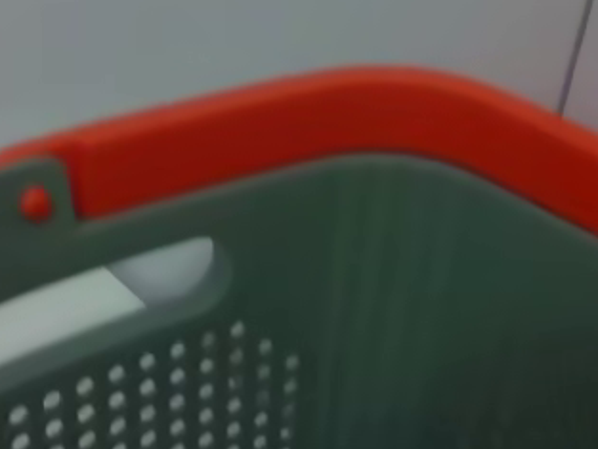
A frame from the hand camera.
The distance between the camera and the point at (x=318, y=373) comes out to 36.6 cm.
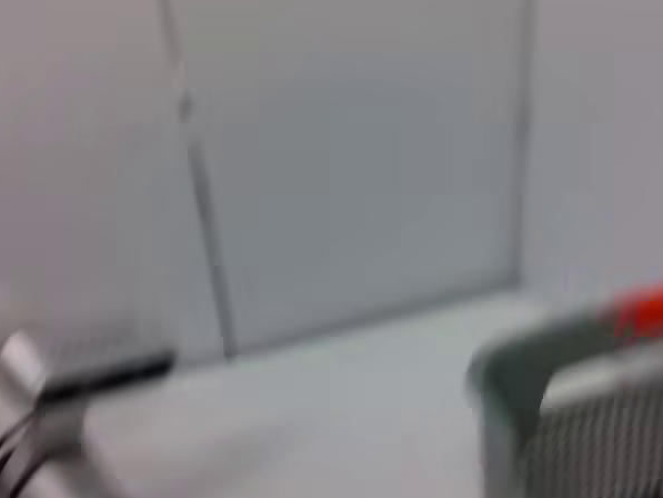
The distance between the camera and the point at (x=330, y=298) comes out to 82.4 cm.
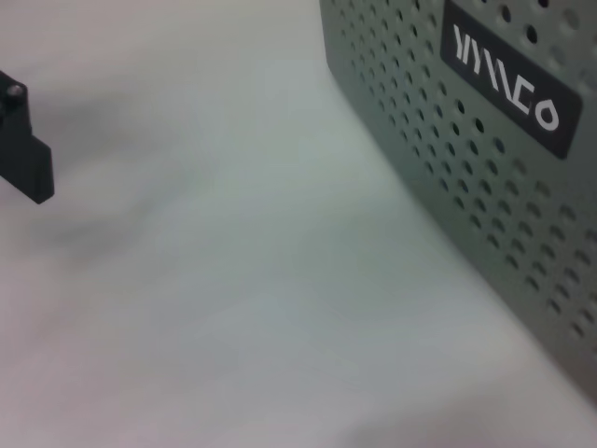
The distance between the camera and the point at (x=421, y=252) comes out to 25.5 cm.
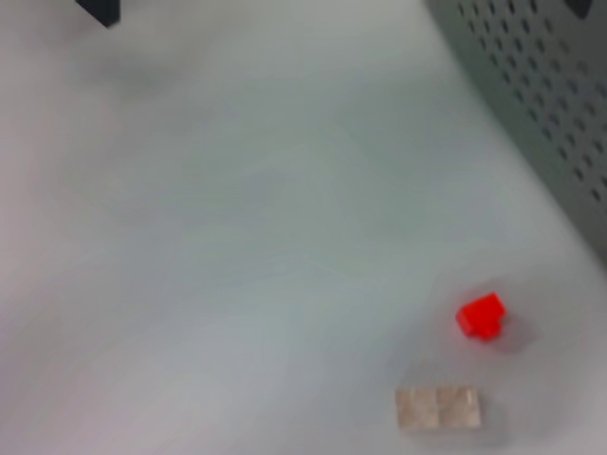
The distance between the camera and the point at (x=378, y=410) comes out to 24.0 cm.
